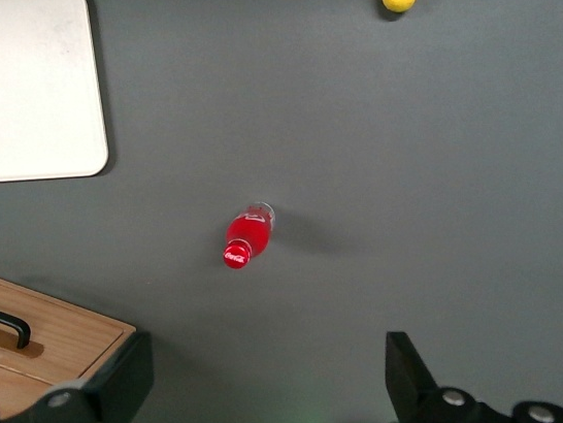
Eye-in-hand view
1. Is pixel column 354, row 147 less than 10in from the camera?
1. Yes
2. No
2.
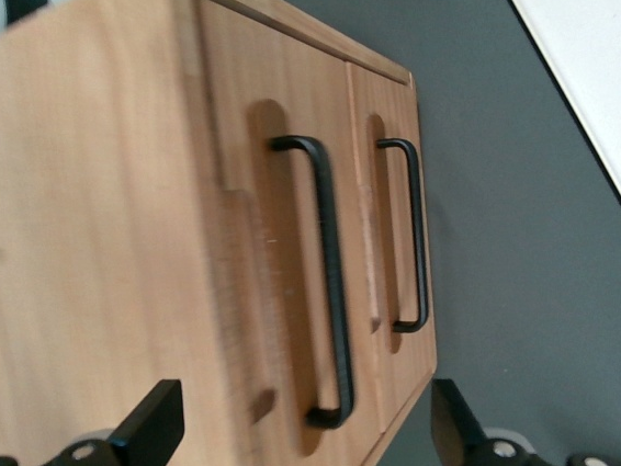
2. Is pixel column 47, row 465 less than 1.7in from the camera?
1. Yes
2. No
2.
